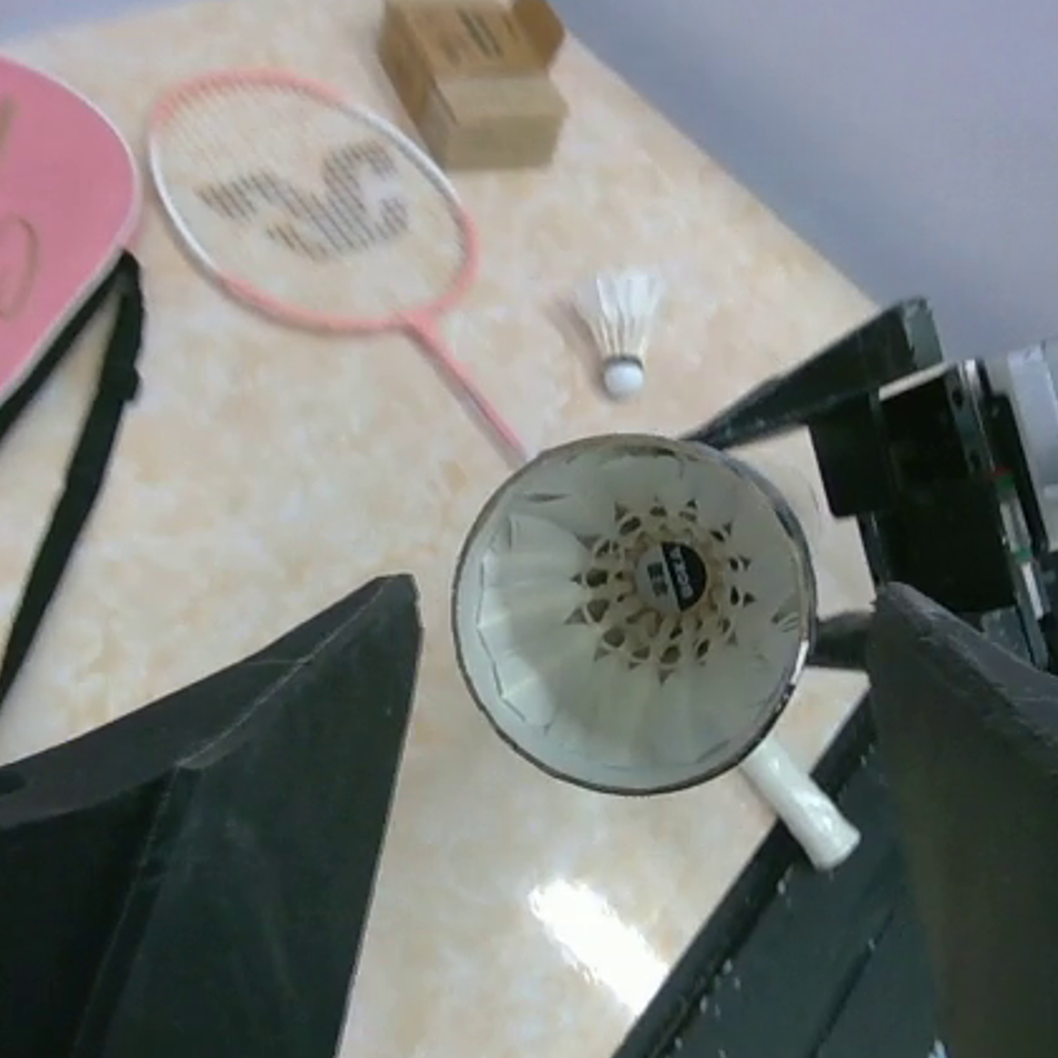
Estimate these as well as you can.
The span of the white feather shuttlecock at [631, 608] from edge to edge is 0.067 m.
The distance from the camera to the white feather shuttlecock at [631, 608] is 0.204 m.
